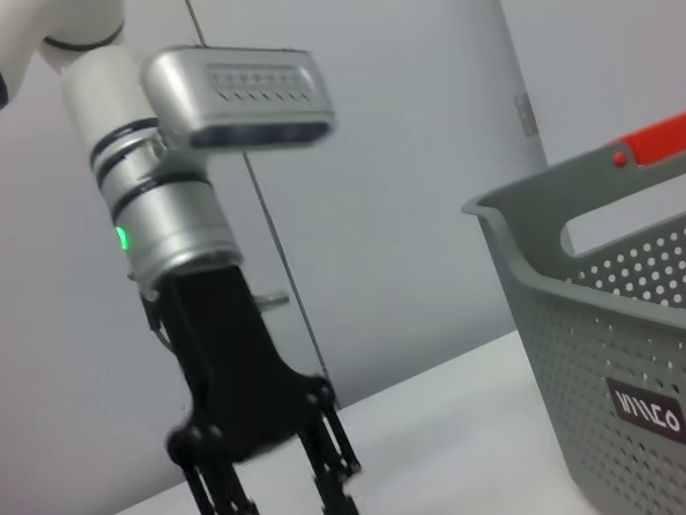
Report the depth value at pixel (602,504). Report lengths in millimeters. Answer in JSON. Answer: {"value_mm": 479}
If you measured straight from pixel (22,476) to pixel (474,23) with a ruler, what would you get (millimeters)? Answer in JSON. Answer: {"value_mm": 626}
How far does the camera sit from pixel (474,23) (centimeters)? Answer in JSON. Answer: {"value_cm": 82.5}
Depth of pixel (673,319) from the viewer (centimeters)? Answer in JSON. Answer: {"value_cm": 31.6}
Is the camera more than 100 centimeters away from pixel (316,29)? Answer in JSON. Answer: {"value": false}
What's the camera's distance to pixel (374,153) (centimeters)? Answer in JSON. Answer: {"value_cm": 83.4}
